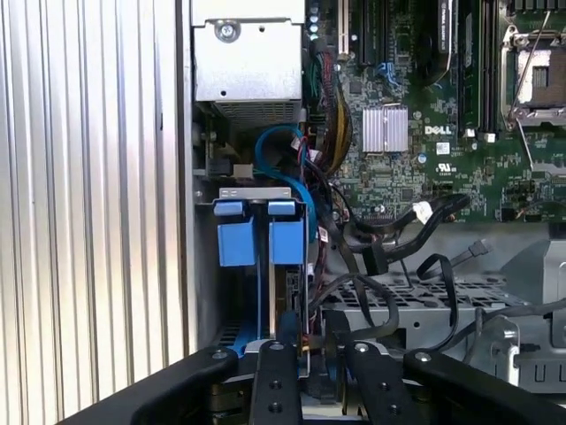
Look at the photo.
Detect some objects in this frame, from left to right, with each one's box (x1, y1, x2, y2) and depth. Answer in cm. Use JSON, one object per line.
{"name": "blue cable", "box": [255, 126, 317, 242], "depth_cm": 25.8}
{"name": "black cable", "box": [305, 159, 333, 205], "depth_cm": 26.9}
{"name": "black cable", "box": [313, 193, 375, 327], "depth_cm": 25.1}
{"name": "black cable", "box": [319, 51, 338, 172], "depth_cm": 26.8}
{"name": "black cable", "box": [330, 184, 417, 235], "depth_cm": 34.8}
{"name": "green motherboard", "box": [336, 0, 566, 222], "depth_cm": 34.4}
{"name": "black cable", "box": [350, 194, 470, 264], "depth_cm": 34.6}
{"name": "silver heatsink", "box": [363, 106, 409, 153], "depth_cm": 33.6}
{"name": "blue cable", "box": [376, 62, 400, 88], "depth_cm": 32.9}
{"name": "black cable", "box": [417, 254, 459, 351], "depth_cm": 28.0}
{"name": "black cable", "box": [441, 298, 566, 351], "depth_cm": 23.3}
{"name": "black cable", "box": [463, 307, 486, 365], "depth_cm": 23.2}
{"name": "CPU socket", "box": [501, 31, 566, 128], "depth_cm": 33.8}

